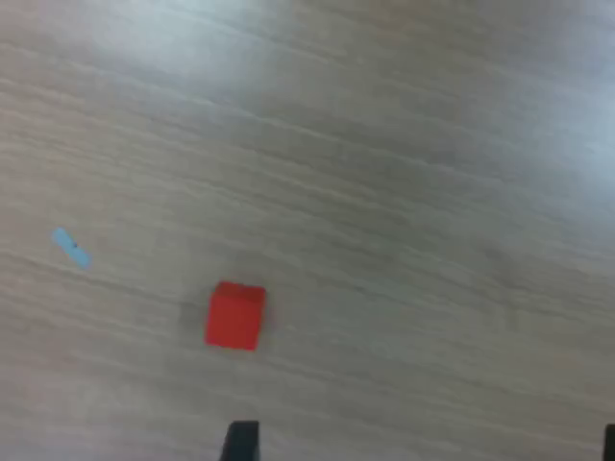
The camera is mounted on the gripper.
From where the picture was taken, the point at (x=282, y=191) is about 30.1 cm away.
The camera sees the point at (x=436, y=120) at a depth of 29.5 cm.
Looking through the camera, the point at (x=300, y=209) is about 30.2 cm away.
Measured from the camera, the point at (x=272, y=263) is 30.6 cm away.
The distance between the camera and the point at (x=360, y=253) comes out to 30.6 cm.
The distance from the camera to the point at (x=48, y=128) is 29.6 cm.
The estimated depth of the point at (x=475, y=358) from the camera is 31.4 cm.
